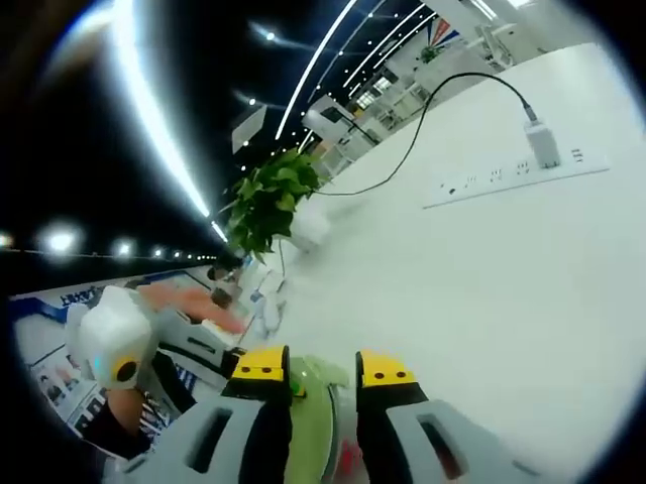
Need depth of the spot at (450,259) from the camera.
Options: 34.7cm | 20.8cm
20.8cm
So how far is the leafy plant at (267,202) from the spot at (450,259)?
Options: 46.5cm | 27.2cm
46.5cm
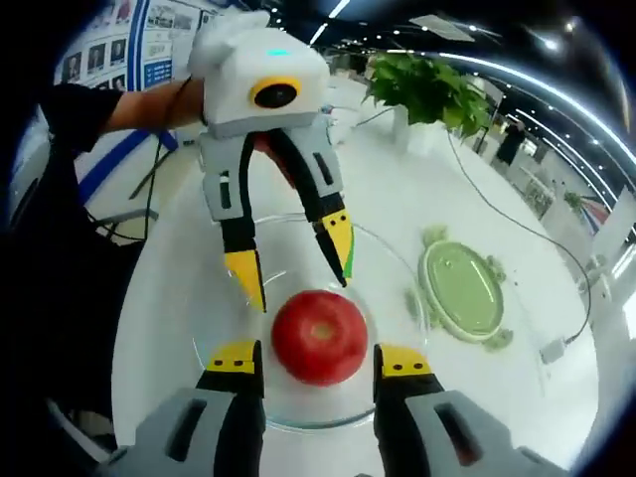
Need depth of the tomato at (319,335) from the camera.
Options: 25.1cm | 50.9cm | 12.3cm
12.3cm
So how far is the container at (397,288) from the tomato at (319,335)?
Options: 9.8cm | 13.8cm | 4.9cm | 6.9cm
13.8cm
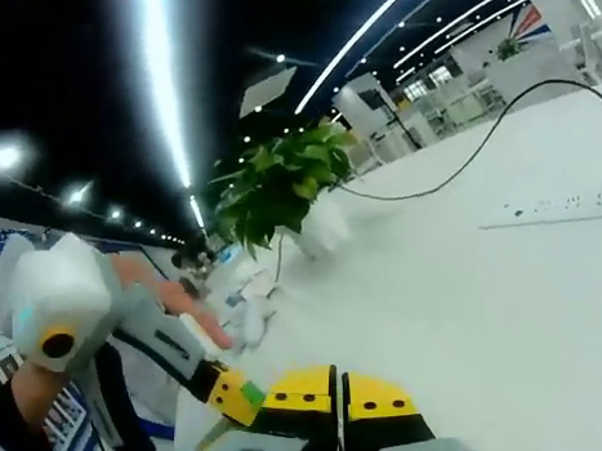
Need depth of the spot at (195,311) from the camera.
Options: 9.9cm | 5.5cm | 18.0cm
18.0cm
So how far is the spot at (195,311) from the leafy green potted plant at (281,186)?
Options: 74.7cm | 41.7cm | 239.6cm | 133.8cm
41.7cm
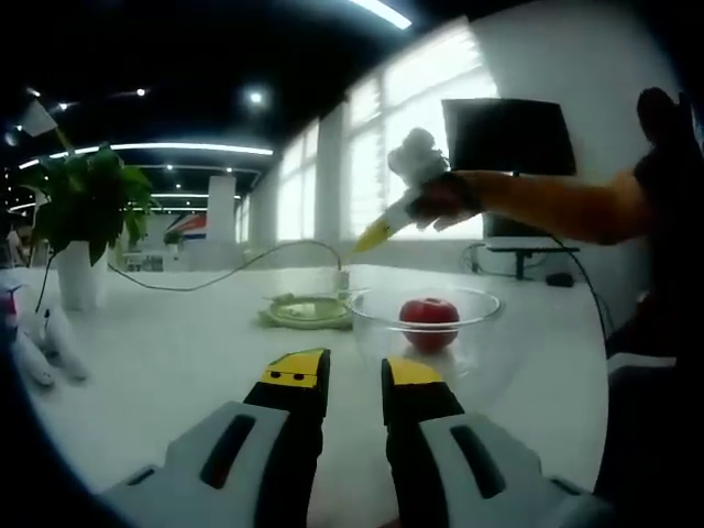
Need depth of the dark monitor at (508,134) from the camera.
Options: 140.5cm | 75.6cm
75.6cm
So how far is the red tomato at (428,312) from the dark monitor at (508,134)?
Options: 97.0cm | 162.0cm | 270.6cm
97.0cm
